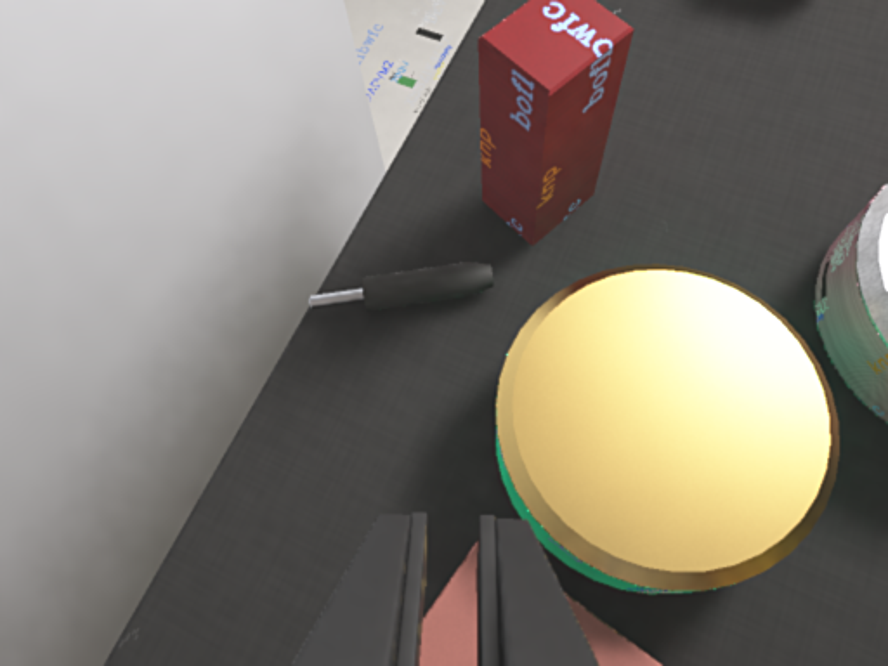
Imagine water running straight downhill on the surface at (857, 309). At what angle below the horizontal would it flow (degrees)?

Approx. 89°.

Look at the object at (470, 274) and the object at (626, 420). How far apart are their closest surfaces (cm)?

Approx. 2.2 cm.

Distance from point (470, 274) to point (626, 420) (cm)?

Approx. 7.0 cm.

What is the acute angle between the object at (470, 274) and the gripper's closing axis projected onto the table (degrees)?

Approx. 10°.

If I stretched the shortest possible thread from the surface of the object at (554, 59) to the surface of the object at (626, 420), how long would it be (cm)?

Approx. 2.9 cm.

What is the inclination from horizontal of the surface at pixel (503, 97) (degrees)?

Approx. 90°.

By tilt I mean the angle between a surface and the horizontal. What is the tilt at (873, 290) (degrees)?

Approx. 46°.

